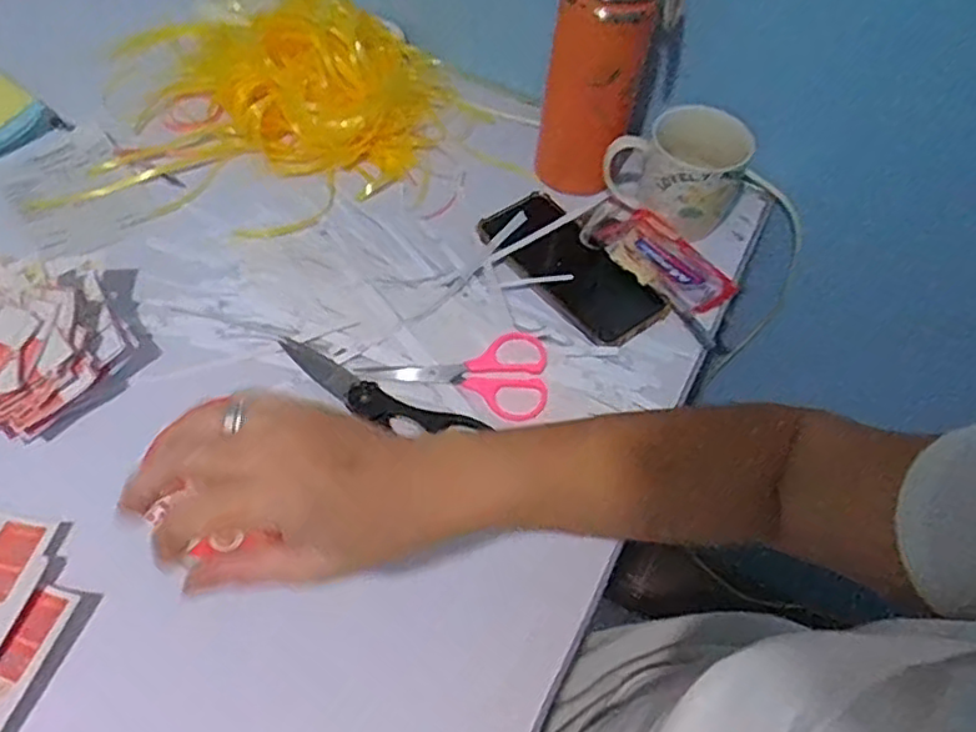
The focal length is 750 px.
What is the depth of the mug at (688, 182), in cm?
65.5
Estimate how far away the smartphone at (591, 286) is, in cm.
63.2
